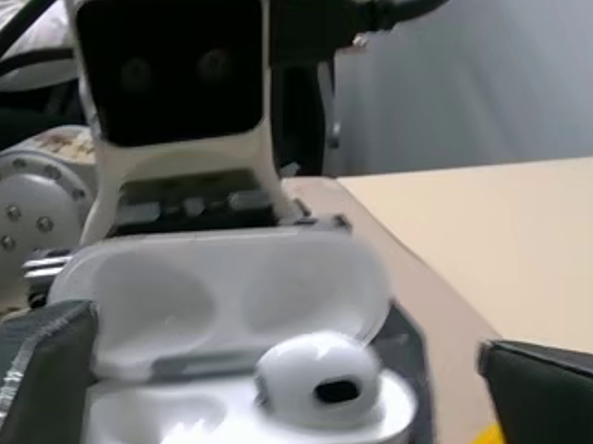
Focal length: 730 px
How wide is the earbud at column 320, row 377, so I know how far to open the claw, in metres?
~0.018 m

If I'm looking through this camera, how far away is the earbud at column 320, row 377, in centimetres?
~10.4 cm

